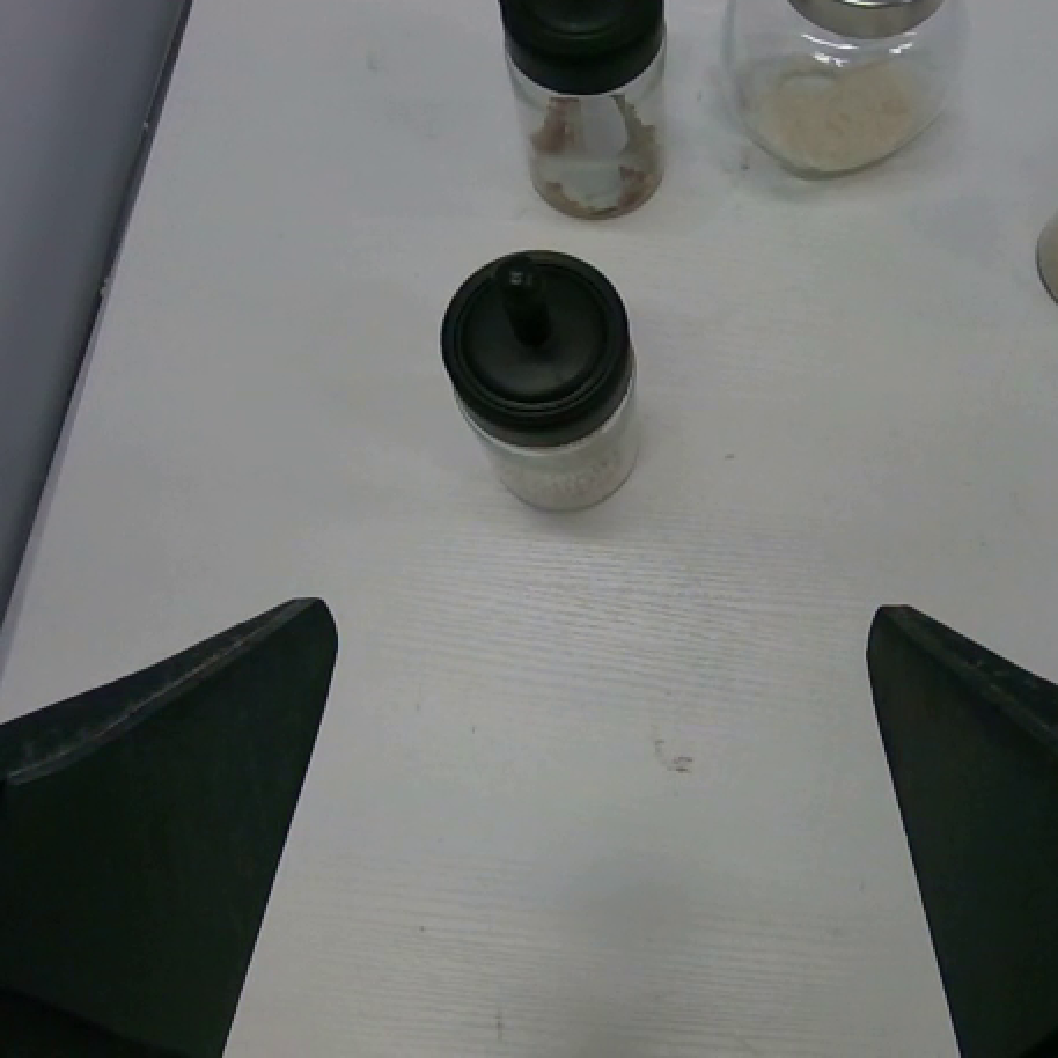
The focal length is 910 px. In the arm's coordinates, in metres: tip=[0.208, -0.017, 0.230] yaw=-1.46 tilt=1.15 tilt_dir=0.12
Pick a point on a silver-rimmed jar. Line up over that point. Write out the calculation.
Silver-rimmed jar: pixel (848, 61)
Spot straight below the gripper: (628, 703)
Error right in the image ≈ 0.085 m
Error up in the image ≈ 0.242 m
Image right, in the arm's axes = (cos(yaw), sin(yaw)) = (cos(-1.46), sin(-1.46)) = (0.111, -0.994)
Image up, in the arm's axes = (-sin(yaw), cos(yaw)) = (0.994, 0.111)
Move = error right * image right + error up * image up = 0.085 * (0.111, -0.994) + 0.242 * (0.994, 0.111) = (0.250, -0.058) m
Goal = tip + move = (0.208, -0.017) + (0.250, -0.058) = (0.458, -0.075) m
Length of the move = sqrt(0.250^2 + (-0.058)^2) = 0.257 m
Already lined up (within 0.02 m)? 0.257 >= 0.02, so no
